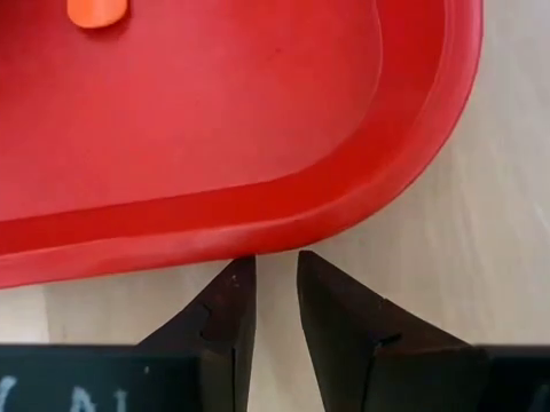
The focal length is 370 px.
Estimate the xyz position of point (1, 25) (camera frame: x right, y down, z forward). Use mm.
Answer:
(-95, -63, 121)

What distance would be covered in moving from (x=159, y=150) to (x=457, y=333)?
10.8cm

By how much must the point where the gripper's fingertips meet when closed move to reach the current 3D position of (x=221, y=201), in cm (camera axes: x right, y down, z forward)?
(-1.6, -2.1, 0.0)

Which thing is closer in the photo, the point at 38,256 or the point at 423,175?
the point at 38,256

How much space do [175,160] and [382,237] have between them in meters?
0.070

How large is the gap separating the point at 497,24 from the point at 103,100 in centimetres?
13.1

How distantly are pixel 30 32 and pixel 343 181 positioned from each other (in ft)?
0.385

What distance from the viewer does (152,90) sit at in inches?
4.74

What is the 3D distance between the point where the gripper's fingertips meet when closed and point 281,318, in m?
0.017

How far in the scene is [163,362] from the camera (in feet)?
0.111

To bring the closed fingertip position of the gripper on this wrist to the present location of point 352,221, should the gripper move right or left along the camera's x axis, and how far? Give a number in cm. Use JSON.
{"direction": "right", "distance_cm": 2.0}

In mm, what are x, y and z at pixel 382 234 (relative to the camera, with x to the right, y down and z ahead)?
(33, 9, 119)

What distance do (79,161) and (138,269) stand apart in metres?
0.046

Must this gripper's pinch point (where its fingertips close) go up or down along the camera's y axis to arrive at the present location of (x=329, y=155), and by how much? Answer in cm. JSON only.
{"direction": "up", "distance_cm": 3.6}

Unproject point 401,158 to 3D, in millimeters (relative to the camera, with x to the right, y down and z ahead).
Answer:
(32, -12, 99)

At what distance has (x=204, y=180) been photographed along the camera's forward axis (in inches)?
4.62

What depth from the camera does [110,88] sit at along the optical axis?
120mm

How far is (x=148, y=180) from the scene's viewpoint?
0.118 m

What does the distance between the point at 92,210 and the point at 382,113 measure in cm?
9.5

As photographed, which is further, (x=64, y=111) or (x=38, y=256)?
(x=64, y=111)

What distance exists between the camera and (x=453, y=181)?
120 mm

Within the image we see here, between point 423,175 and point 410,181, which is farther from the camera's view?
point 423,175

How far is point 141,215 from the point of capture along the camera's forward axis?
0.108m

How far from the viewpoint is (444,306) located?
0.116 meters

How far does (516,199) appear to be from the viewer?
119 mm
